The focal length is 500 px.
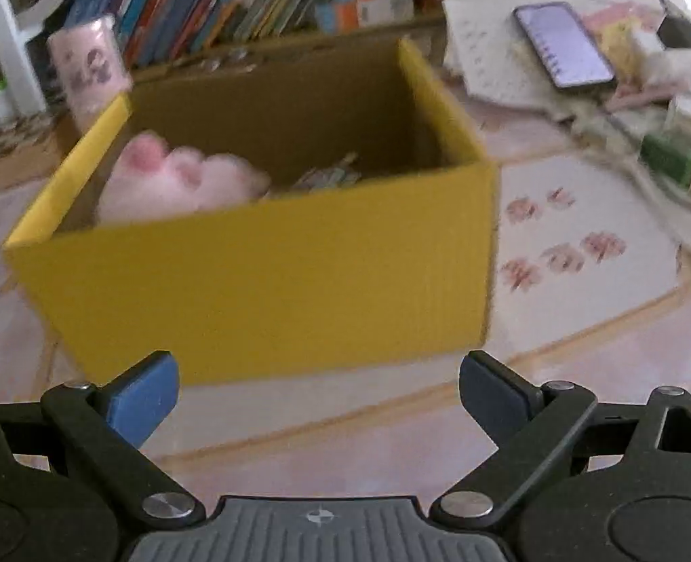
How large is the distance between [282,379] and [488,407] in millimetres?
185

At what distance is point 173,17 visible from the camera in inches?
26.34

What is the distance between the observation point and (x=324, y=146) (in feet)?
1.37

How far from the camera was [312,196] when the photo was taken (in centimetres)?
20.5

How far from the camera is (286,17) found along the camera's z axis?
0.71 m

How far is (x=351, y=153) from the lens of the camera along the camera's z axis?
1.393 ft

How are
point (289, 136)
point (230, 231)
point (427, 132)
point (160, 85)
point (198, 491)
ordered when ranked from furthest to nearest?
point (289, 136)
point (160, 85)
point (427, 132)
point (198, 491)
point (230, 231)

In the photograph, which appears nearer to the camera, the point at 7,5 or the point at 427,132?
the point at 427,132

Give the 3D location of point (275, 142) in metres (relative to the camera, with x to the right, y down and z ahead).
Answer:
(-0.058, -0.116, 0.412)

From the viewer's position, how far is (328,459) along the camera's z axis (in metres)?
0.25

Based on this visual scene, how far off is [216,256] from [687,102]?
1.421 feet

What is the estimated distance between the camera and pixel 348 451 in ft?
0.81

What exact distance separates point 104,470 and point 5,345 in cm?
35.6

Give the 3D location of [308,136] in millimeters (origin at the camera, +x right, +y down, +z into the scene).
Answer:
(-31, -120, 411)

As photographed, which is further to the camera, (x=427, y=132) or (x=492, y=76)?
(x=492, y=76)

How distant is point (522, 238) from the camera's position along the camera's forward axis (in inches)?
13.80

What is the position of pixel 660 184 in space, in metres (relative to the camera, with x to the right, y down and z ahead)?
(0.262, -0.073, 0.356)

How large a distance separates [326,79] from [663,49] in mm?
394

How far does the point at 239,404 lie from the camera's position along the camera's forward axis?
0.28m

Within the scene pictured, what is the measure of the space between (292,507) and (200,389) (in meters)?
0.25

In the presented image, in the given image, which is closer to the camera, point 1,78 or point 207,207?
point 207,207

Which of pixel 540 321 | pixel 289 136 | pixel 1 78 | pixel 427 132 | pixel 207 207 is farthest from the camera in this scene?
pixel 1 78

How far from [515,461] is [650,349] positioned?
25.0cm
